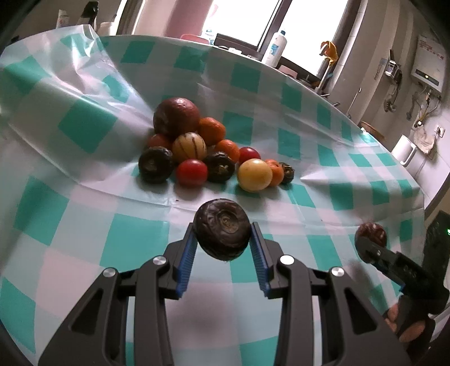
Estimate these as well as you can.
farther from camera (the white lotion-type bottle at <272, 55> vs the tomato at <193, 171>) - the white lotion-type bottle
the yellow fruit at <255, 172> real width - 4.6 cm
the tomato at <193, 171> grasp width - 3.6 cm
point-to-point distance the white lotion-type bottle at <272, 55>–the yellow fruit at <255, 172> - 90.0 cm
